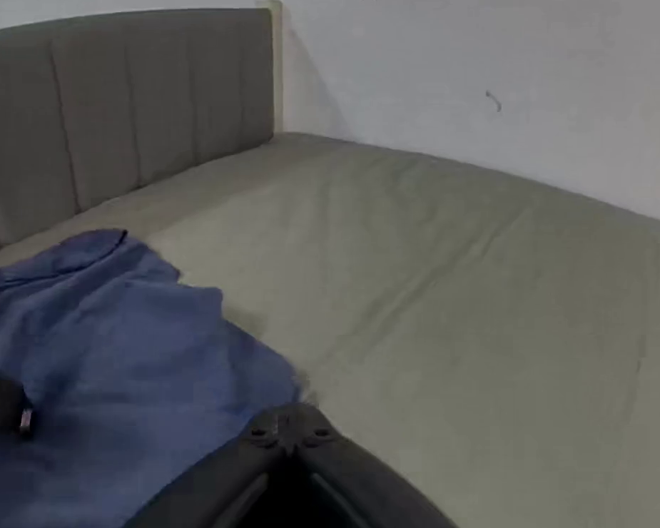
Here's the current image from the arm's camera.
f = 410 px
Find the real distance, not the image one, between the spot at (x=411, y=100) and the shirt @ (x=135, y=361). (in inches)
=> 33.8in
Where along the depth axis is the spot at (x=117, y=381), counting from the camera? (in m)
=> 0.326m
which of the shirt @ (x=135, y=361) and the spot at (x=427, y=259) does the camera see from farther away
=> The spot at (x=427, y=259)
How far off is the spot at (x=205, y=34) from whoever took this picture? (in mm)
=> 765mm
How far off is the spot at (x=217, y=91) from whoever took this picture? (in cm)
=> 85.1cm
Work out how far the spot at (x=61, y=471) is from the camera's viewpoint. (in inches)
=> 9.7in
